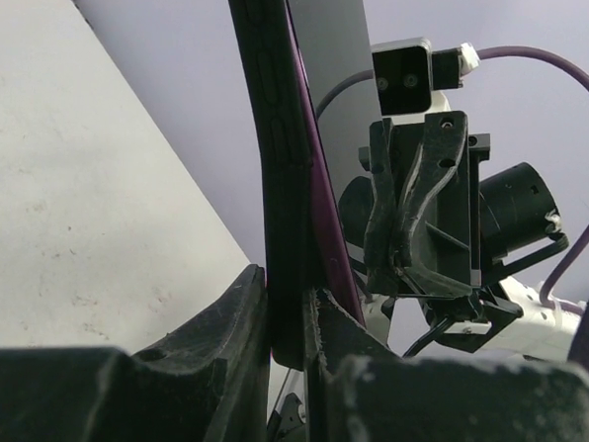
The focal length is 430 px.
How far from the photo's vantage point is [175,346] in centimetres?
7.9

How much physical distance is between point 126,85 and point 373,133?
0.614m

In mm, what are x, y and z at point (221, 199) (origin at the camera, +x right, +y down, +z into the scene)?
(-135, -40, 801)

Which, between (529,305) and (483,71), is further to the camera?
(483,71)

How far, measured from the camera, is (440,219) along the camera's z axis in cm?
22.3

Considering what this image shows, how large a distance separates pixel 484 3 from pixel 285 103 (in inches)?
28.14

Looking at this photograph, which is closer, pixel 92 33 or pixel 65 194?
pixel 65 194

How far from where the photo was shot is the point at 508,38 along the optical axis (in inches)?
26.59

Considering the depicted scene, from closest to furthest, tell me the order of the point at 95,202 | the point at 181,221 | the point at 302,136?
the point at 302,136
the point at 95,202
the point at 181,221

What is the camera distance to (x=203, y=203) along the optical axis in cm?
73.6

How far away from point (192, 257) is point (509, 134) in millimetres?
556

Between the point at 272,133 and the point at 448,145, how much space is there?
144 mm

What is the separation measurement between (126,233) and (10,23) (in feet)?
1.039

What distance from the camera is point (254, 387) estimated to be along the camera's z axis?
0.098m

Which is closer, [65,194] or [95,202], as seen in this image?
[65,194]

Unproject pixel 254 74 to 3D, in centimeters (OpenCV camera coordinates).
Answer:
(-0.9, -3.4, 10.0)

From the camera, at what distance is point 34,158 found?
465mm

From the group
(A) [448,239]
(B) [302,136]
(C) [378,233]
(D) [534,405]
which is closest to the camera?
(D) [534,405]

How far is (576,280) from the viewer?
75.9 cm

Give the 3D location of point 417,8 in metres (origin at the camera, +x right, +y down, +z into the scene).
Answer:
(0.198, -0.341, 0.684)

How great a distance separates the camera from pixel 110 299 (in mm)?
451

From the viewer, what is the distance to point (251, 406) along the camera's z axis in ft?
0.307

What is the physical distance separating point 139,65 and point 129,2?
10.7 centimetres
